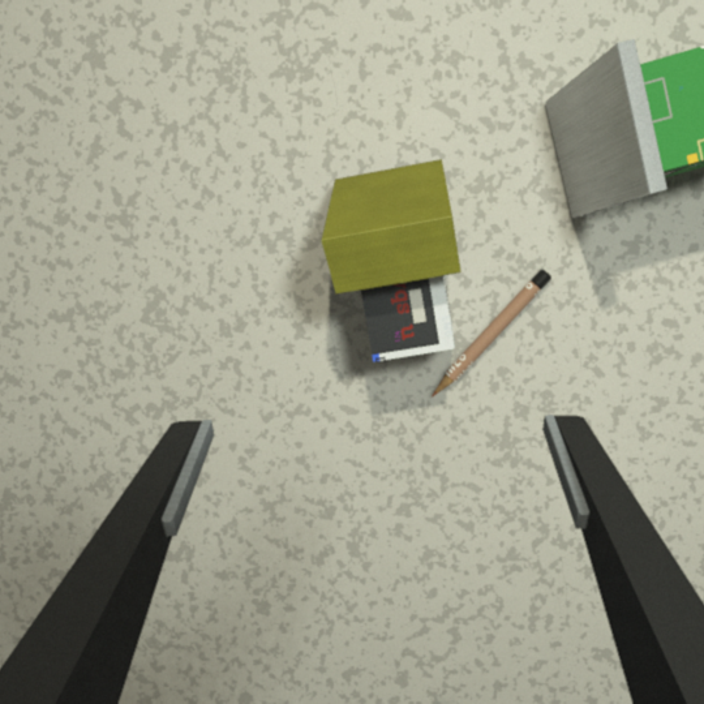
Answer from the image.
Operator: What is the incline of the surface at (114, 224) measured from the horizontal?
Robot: 0 deg.
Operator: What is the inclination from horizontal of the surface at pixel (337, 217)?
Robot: 63 deg.
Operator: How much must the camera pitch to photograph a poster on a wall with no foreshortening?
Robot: 78 deg.
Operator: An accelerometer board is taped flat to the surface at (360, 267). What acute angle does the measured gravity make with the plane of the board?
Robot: 63 deg.
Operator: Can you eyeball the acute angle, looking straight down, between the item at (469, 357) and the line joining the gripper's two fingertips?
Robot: 48 deg.
